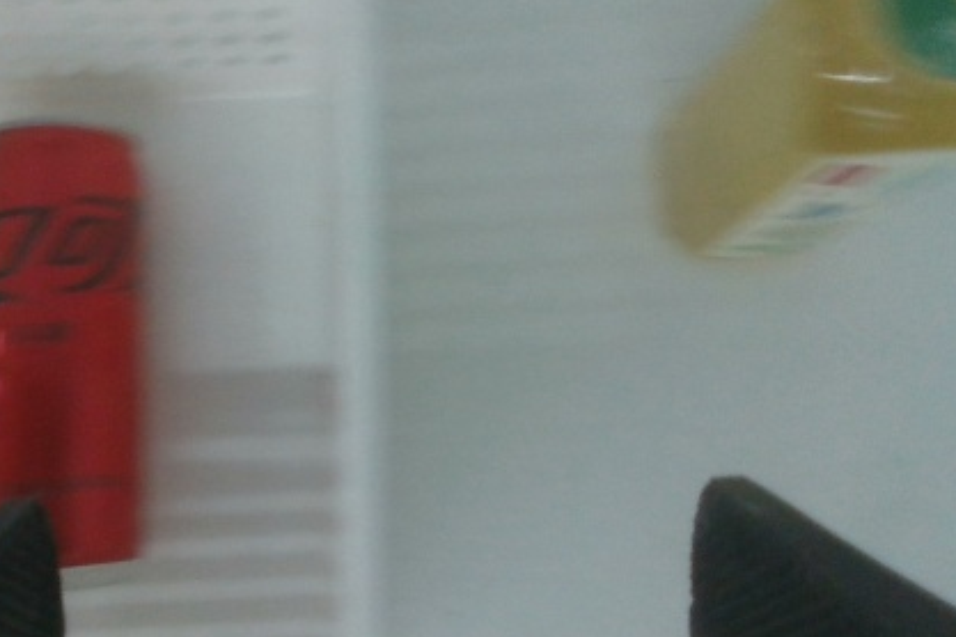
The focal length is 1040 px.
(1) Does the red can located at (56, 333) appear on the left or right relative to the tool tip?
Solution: left
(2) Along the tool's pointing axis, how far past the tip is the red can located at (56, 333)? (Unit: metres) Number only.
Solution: 0.175
